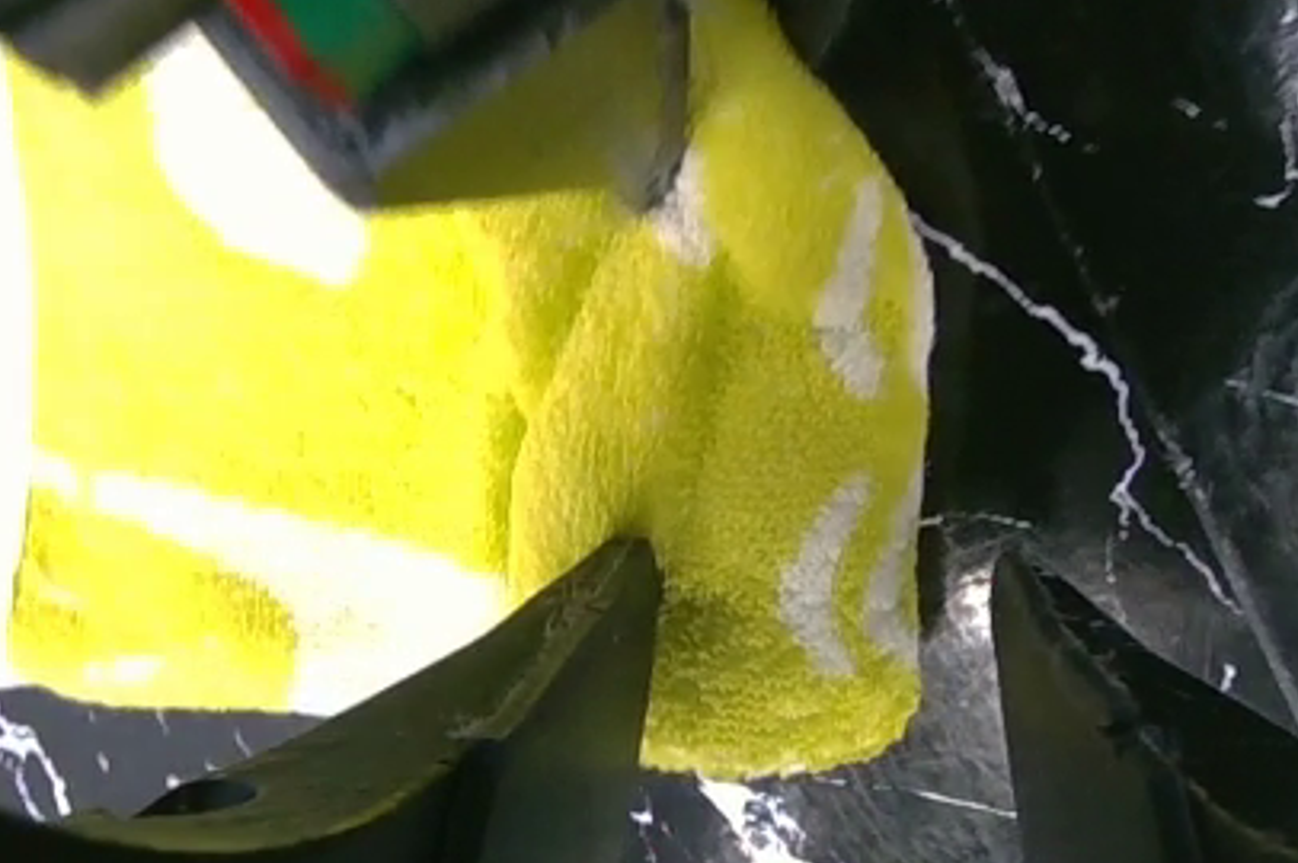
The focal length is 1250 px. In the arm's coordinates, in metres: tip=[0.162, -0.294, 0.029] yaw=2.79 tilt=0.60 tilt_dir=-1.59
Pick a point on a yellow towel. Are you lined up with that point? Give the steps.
Yellow towel: pixel (260, 436)
Going straight down, the gripper lands at: (820, 592)
Offset right in the image ~ -0.074 m
Offset up in the image ~ 0.014 m
Image right, in the arm's axes = (cos(yaw), sin(yaw)) = (cos(2.79), sin(2.79)) = (-0.939, 0.344)
Image up, in the arm's axes = (-sin(yaw), cos(yaw)) = (-0.344, -0.939)
Move = offset right * image right + offset up * image up = -0.074 * (-0.939, 0.344) + 0.014 * (-0.344, -0.939) = (0.065, -0.039) m
Goal = tip + move = (0.162, -0.294) + (0.065, -0.039) = (0.227, -0.333) m
Length of the move = sqrt(0.065**2 + (-0.039)**2) = 0.076 m
Lined up (within 0.02 m)? 0.076 >= 0.02, so no
